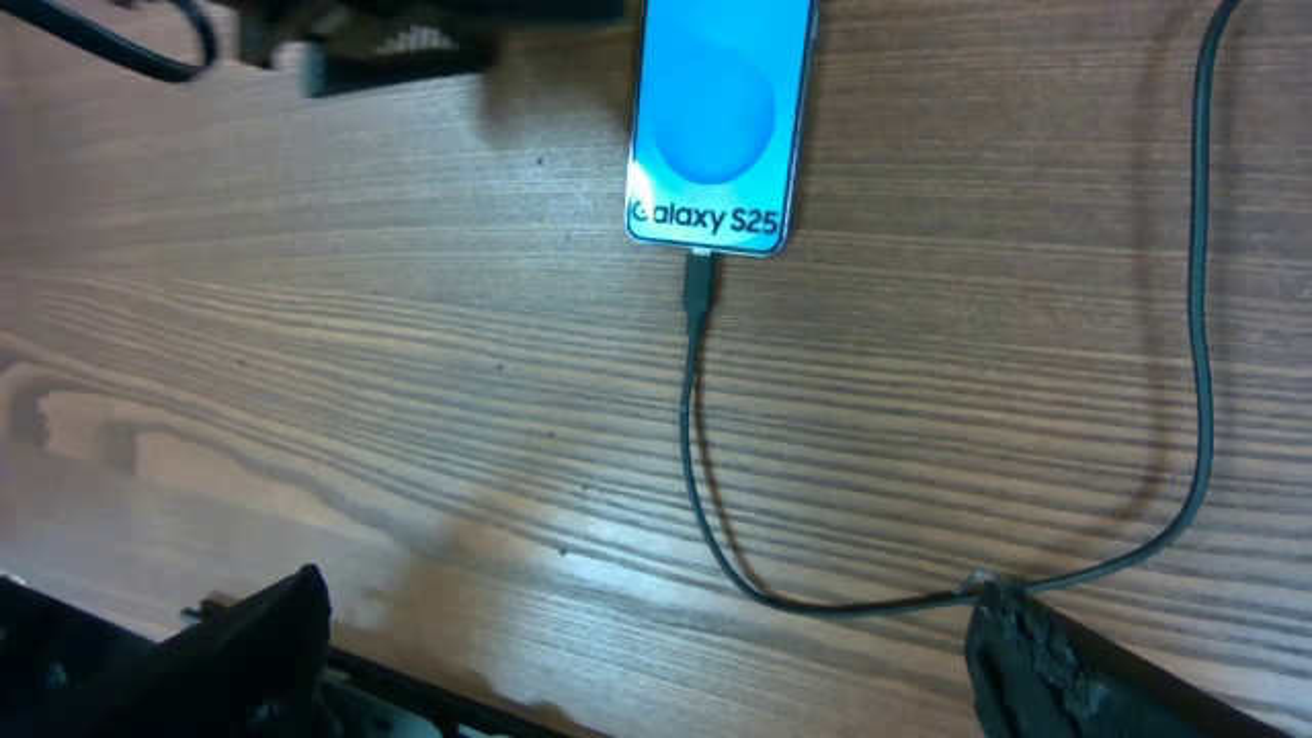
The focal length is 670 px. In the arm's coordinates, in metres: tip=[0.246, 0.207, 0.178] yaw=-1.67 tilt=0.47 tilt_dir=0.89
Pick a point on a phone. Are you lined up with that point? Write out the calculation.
Phone: at (726, 48)
Spot straight below the gripper: (838, 380)
Offset right in the image ≈ -0.047 m
Offset up in the image ≈ 0.127 m
Image right, in the arm's axes = (cos(yaw), sin(yaw)) = (cos(-1.67), sin(-1.67)) = (-0.099, -0.995)
Image up, in the arm's axes = (-sin(yaw), cos(yaw)) = (0.995, -0.099)
Move = offset right × image right + offset up × image up = -0.047 × (-0.099, -0.995) + 0.127 × (0.995, -0.099) = (0.131, 0.034) m
New position = tip + move = (0.246, 0.207) + (0.131, 0.034) = (0.377, 0.241) m
Length of the move = √(0.131² + 0.034²) = 0.135 m
Lined up (within 0.02 m)? 0.135 ≥ 0.02, so no
